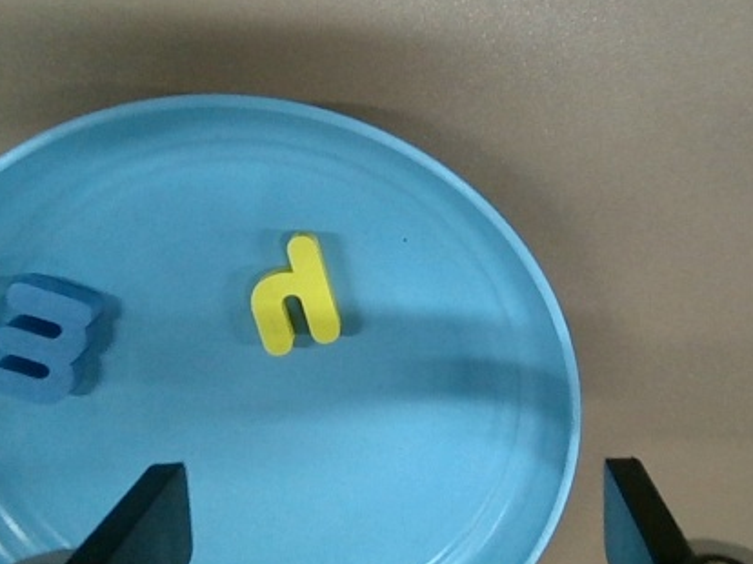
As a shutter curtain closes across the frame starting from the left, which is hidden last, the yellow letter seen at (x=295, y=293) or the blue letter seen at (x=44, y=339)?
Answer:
The yellow letter.
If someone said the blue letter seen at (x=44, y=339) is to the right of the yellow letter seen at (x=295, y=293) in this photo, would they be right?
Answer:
No.
